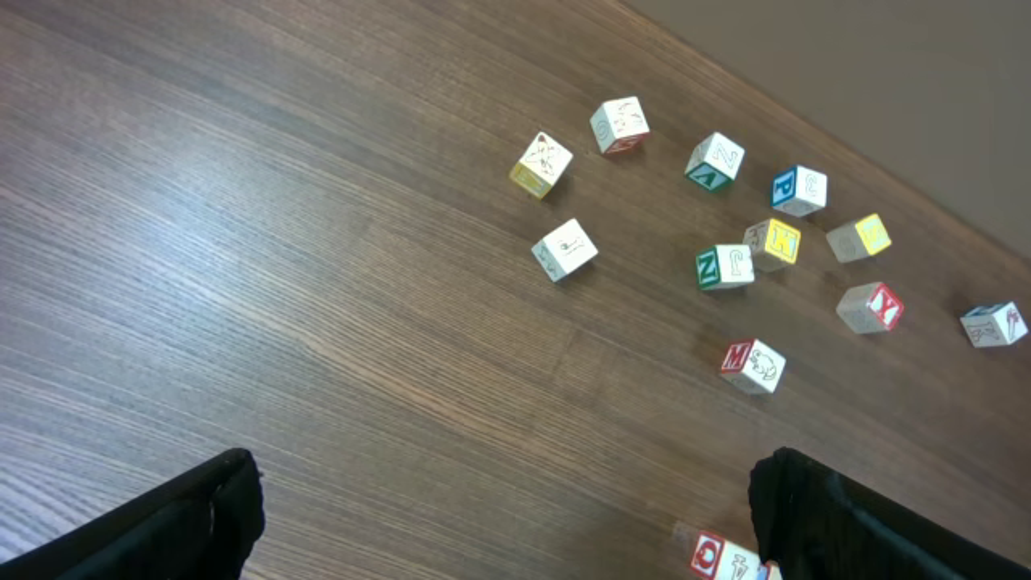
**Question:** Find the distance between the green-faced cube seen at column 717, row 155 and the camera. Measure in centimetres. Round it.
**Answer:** about 41 centimetres

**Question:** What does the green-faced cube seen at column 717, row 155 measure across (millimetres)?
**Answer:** about 38 millimetres

